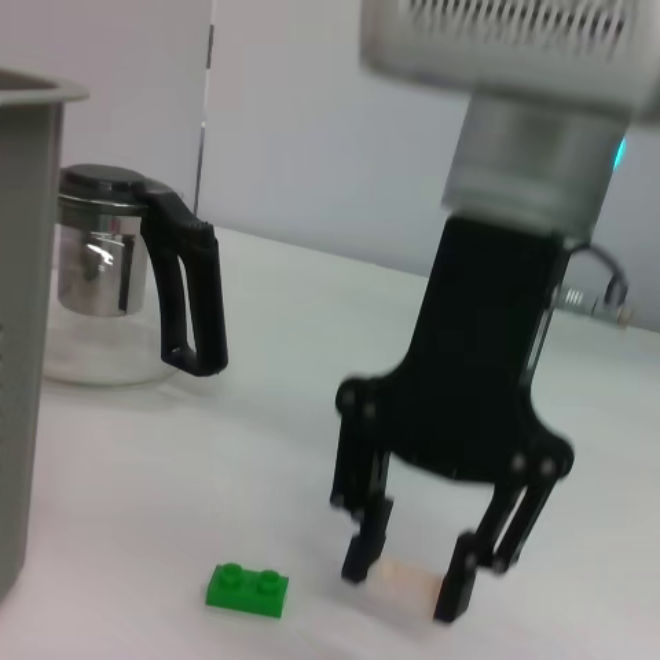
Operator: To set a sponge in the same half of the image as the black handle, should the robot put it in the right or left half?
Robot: left
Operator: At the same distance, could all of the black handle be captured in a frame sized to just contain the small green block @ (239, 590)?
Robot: no
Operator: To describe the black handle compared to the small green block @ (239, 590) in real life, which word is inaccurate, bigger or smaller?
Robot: smaller
